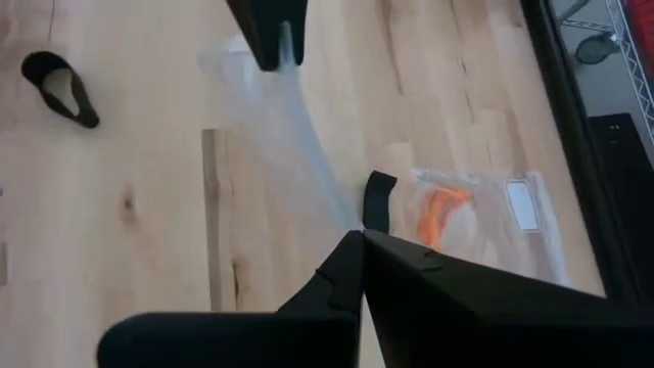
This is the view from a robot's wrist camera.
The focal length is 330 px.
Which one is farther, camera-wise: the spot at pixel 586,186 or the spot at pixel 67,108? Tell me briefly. Probably the spot at pixel 586,186.
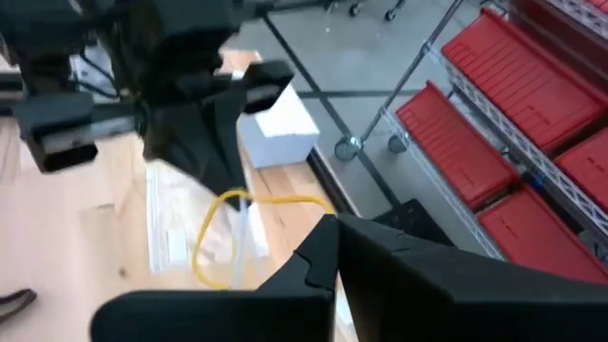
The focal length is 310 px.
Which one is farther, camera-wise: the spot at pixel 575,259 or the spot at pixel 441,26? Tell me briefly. Probably the spot at pixel 441,26.
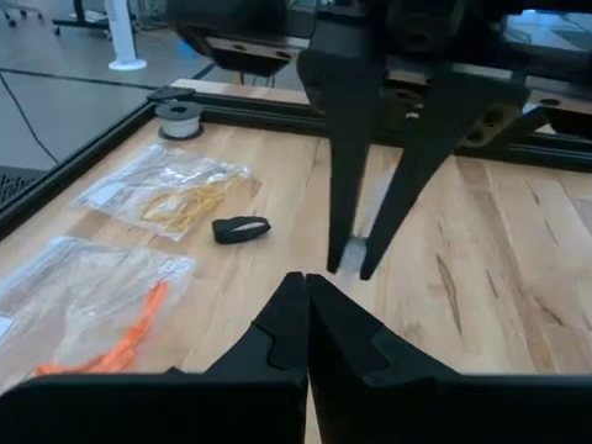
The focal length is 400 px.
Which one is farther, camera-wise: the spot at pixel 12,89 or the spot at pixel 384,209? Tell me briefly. Probably the spot at pixel 12,89.
